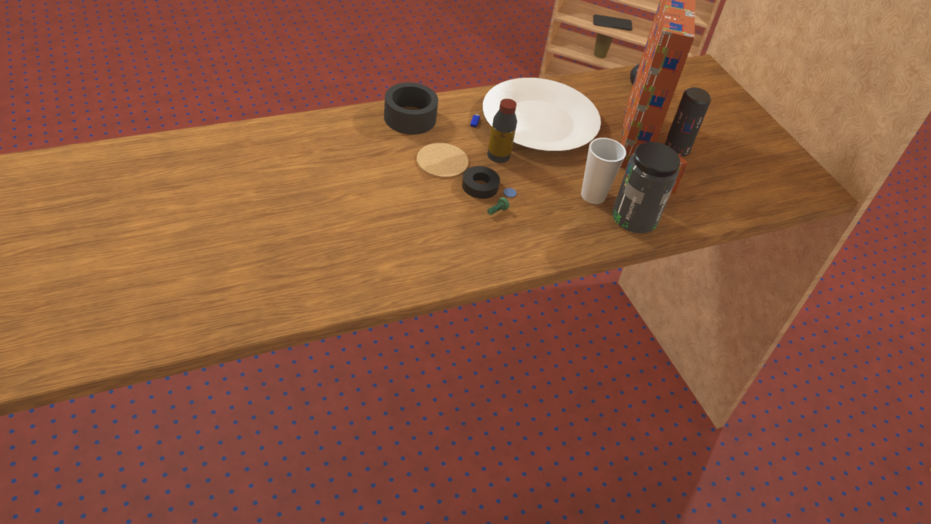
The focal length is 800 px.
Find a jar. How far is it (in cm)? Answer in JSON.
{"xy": [646, 187], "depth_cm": 135.1}
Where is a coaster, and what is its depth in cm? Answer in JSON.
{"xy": [442, 160], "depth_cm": 150.2}
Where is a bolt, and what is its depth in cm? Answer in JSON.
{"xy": [499, 206], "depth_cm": 141.7}
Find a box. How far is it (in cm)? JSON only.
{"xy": [658, 73], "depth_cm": 139.7}
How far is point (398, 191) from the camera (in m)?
1.435
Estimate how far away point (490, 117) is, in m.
1.583
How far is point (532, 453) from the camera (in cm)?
204.2
